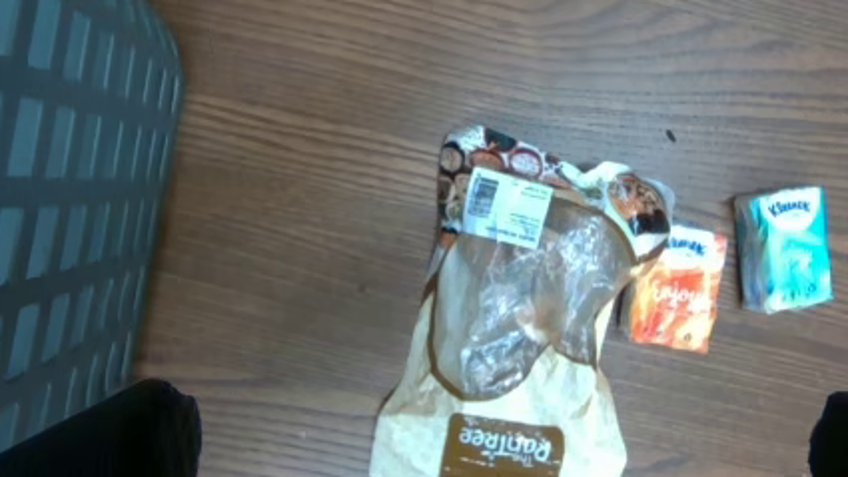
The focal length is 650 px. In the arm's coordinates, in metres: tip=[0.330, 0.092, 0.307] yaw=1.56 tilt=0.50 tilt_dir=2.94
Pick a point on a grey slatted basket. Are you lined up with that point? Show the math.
Grey slatted basket: pixel (20, 68)
Spot straight below the gripper: (447, 264)
Error right in the picture ≈ -0.142 m
Error up in the picture ≈ 0.075 m
Picture right, in the arm's axes = (cos(yaw), sin(yaw)) = (cos(1.56), sin(1.56)) = (0.011, 1.000)
Picture up, in the arm's axes = (-sin(yaw), cos(yaw)) = (-1.000, 0.011)
Move = error right * picture right + error up * picture up = -0.142 * (0.011, 1.000) + 0.075 * (-1.000, 0.011) = (-0.077, -0.141) m
Target = tip + move = (0.330, 0.092) + (-0.077, -0.141) = (0.253, -0.049) m
Distance to move = sqrt((-0.077)^2 + (-0.141)^2) = 0.161 m
Lined up (within 0.02 m)? 0.161 >= 0.02, so no
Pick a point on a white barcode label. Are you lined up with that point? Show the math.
White barcode label: pixel (507, 200)
Spot straight below the gripper: (447, 264)
Error right in the picture ≈ 0.035 m
Error up in the picture ≈ 0.038 m
Picture right, in the arm's axes = (cos(yaw), sin(yaw)) = (cos(1.56), sin(1.56)) = (0.011, 1.000)
Picture up, in the arm's axes = (-sin(yaw), cos(yaw)) = (-1.000, 0.011)
Move = error right * picture right + error up * picture up = 0.035 * (0.011, 1.000) + 0.038 * (-1.000, 0.011) = (-0.038, 0.035) m
Target = tip + move = (0.330, 0.092) + (-0.038, 0.035) = (0.292, 0.127) m
Distance to move = sqrt((-0.038)^2 + 0.035^2) = 0.052 m
Lined up (within 0.02 m)? 0.052 >= 0.02, so no
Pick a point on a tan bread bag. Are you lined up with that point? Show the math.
Tan bread bag: pixel (499, 436)
Spot straight below the gripper: (447, 264)
Error right in the picture ≈ 0.031 m
Error up in the picture ≈ -0.098 m
Picture right, in the arm's axes = (cos(yaw), sin(yaw)) = (cos(1.56), sin(1.56)) = (0.011, 1.000)
Picture up, in the arm's axes = (-sin(yaw), cos(yaw)) = (-1.000, 0.011)
Move = error right * picture right + error up * picture up = 0.031 * (0.011, 1.000) + (-0.098) * (-1.000, 0.011) = (0.098, 0.030) m
Target = tip + move = (0.330, 0.092) + (0.098, 0.030) = (0.428, 0.122) m
Distance to move = sqrt(0.098^2 + 0.030^2) = 0.102 m
Lined up (within 0.02 m)? 0.102 >= 0.02, so no
